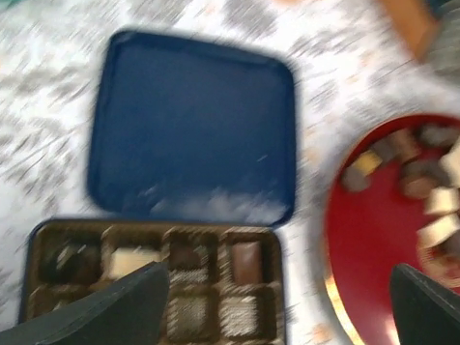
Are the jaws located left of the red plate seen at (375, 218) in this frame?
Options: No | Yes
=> Yes
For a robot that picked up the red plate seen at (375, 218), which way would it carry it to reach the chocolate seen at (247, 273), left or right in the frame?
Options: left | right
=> left
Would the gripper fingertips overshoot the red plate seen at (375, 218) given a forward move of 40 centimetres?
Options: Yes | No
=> Yes
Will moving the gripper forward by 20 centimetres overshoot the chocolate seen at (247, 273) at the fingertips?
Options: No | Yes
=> Yes
